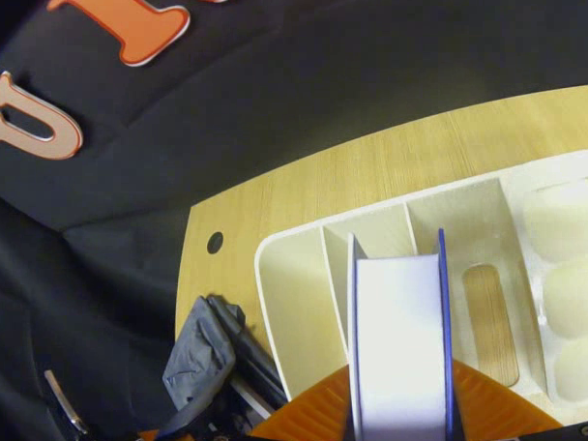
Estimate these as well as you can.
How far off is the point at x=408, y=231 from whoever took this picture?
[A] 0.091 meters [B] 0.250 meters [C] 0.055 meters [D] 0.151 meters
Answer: [B]
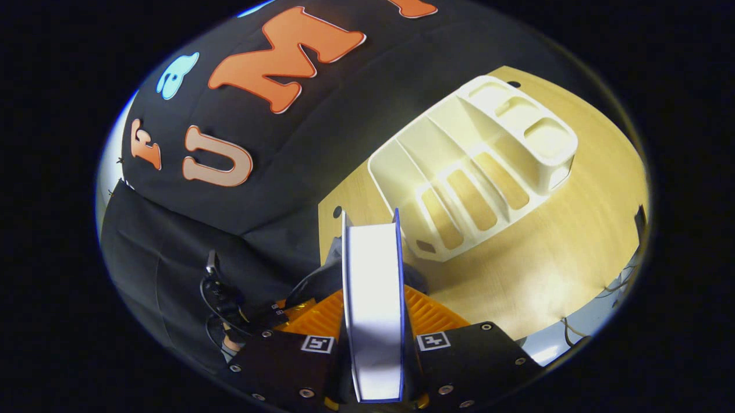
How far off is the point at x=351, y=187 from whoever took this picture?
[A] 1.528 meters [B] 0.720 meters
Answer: [B]
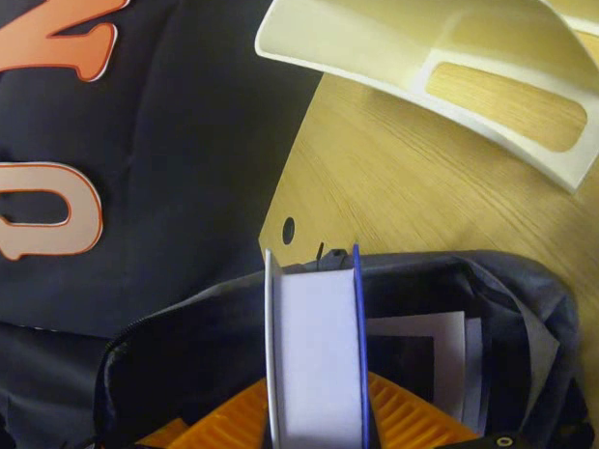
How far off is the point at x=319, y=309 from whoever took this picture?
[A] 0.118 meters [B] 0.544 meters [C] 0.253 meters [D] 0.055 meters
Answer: [A]
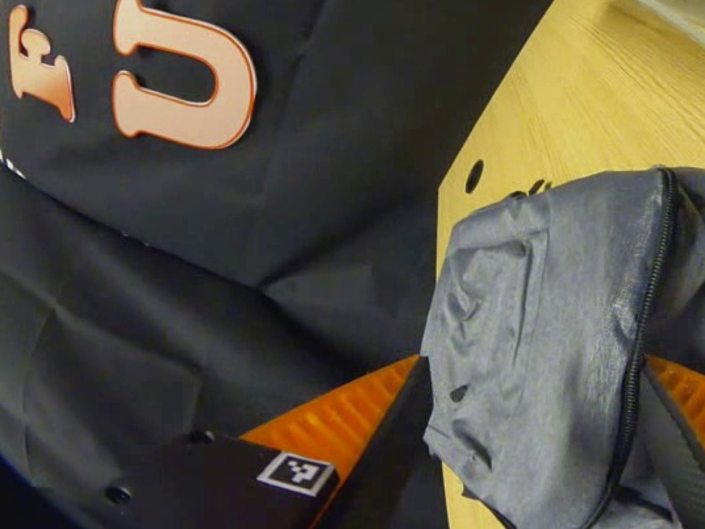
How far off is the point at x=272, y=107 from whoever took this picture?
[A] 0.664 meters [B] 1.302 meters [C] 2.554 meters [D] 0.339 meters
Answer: [A]
